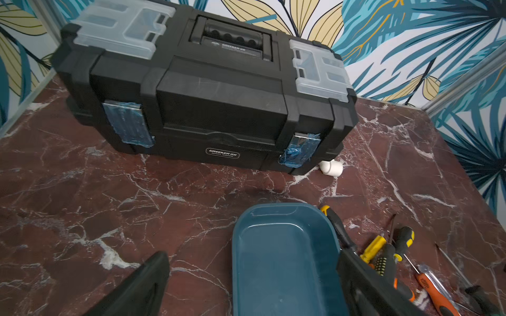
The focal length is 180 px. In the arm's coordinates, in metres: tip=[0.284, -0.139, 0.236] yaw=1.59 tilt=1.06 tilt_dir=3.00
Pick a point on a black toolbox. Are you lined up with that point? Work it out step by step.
Black toolbox: pixel (185, 87)
Going straight down, the gripper lands at: (213, 271)
Error right in the picture ≈ -0.071 m
Error up in the picture ≈ 0.174 m
Picture right, in the arm's axes = (cos(yaw), sin(yaw)) = (cos(1.59), sin(1.59)) = (-0.019, 1.000)
Picture up, in the arm's axes = (-sin(yaw), cos(yaw)) = (-1.000, -0.019)
Move = error right × picture right + error up × picture up = -0.071 × (-0.019, 1.000) + 0.174 × (-1.000, -0.019) = (-0.173, -0.074) m
Goal = tip + move = (0.284, -0.139) + (-0.173, -0.074) = (0.111, -0.213) m
Distance to move = √((-0.173)² + (-0.074)²) = 0.188 m
Lined up (within 0.02 m)? 0.188 ≥ 0.02, so no
